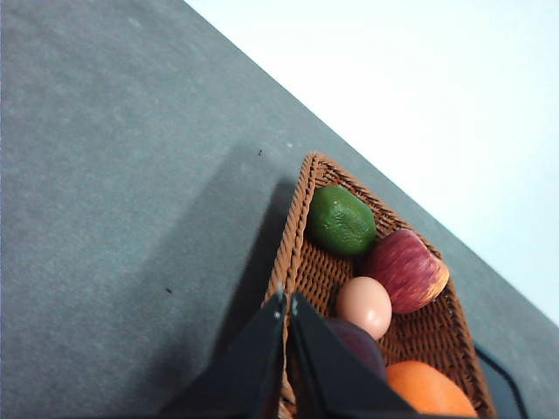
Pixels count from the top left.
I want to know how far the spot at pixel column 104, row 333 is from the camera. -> Approximately 20.5 cm.
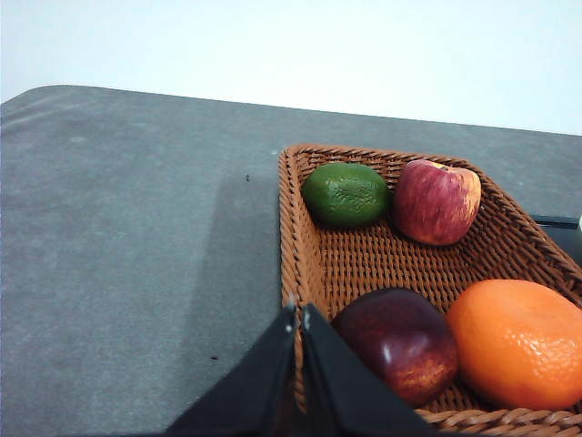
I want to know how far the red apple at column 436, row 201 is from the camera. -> Approximately 33.4 cm.
